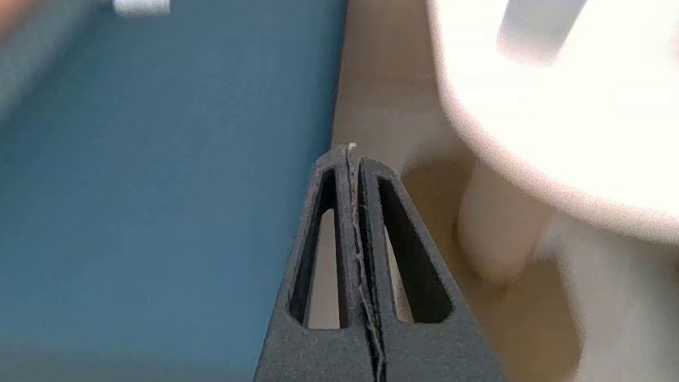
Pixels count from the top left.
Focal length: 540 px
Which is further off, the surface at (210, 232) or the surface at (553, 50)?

surface at (210, 232)

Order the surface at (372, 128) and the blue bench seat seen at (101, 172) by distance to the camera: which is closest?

blue bench seat seen at (101, 172)

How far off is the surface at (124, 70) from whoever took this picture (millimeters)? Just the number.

900

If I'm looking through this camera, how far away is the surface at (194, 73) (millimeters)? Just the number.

913

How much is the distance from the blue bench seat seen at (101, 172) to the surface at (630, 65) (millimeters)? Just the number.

640

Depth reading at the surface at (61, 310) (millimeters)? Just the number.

564

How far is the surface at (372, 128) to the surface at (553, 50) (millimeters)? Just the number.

1156

